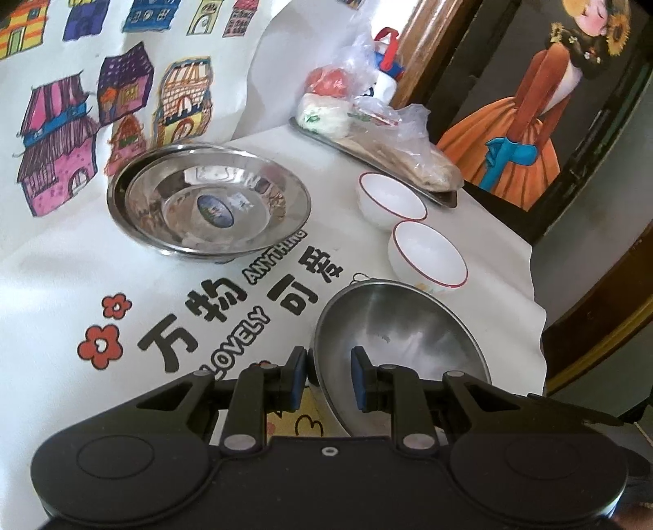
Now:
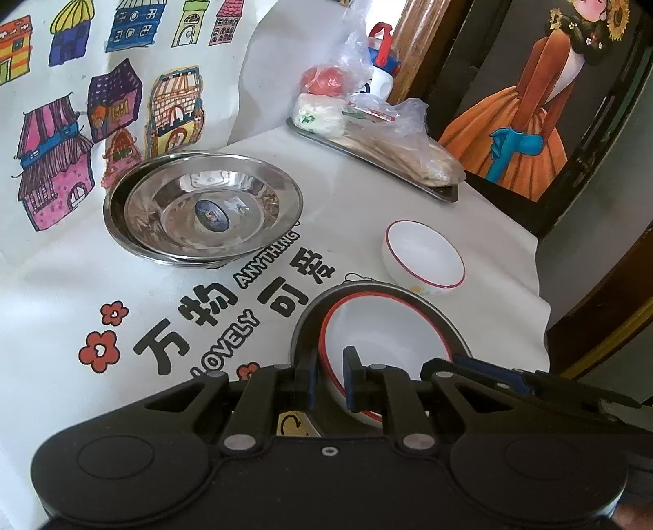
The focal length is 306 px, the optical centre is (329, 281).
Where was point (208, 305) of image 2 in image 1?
[217, 300]
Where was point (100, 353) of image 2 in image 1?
[101, 348]
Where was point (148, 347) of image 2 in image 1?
[153, 343]
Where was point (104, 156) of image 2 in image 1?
[110, 141]
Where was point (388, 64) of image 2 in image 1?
[392, 69]
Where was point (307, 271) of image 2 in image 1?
[316, 270]
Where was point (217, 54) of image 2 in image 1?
[229, 46]
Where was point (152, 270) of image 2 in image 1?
[157, 262]
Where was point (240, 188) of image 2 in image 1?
[246, 186]
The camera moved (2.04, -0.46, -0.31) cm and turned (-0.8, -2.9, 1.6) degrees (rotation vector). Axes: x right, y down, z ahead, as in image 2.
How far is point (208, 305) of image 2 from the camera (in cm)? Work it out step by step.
Same point in image 1: (217, 300)
Lens distortion: too large to triangulate
Depth ≈ 21.2 cm
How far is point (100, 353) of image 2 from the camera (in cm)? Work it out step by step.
Same point in image 1: (101, 348)
Lens distortion: too large to triangulate
Depth ≈ 15.6 cm
